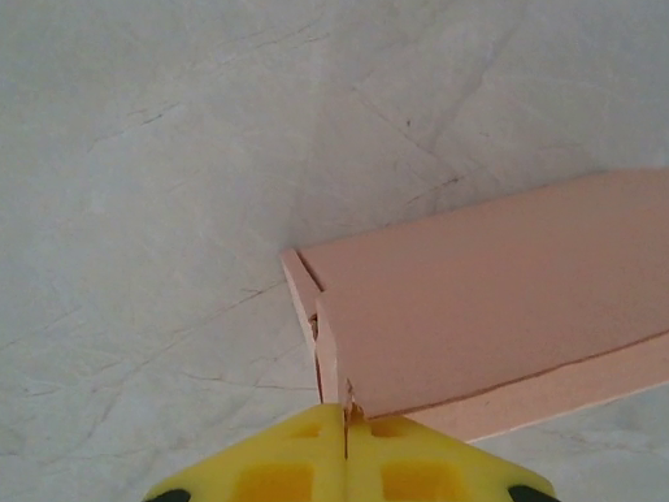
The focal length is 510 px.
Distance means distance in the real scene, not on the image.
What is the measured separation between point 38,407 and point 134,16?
0.516 ft

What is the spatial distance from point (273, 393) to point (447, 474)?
156mm

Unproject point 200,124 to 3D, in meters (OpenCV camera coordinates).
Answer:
(-0.053, -0.050, 0.201)

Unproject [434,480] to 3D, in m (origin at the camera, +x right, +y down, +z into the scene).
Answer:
(0.014, 0.032, 0.071)

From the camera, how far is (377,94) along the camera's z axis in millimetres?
210

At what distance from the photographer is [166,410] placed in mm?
212

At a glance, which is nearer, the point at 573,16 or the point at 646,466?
the point at 573,16

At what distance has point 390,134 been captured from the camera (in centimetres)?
21.3

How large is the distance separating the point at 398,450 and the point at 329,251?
0.415 feet

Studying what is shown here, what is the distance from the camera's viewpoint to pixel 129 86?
0.195m

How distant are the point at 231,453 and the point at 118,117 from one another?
0.162 metres

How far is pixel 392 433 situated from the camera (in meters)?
0.079

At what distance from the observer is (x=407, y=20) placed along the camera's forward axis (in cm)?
20.8

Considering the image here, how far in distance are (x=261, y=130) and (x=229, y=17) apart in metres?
0.045

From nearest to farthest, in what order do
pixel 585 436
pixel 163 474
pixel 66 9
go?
pixel 66 9, pixel 163 474, pixel 585 436

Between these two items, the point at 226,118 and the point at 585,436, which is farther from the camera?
the point at 585,436

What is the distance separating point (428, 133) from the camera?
21.5cm

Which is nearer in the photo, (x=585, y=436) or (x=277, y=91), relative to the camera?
(x=277, y=91)

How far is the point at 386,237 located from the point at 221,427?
106mm

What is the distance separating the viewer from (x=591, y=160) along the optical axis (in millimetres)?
228

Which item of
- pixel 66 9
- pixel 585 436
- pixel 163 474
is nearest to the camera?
pixel 66 9

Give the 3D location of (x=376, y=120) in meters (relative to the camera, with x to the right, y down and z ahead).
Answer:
(0.017, -0.054, 0.211)

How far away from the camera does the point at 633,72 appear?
22.6 cm
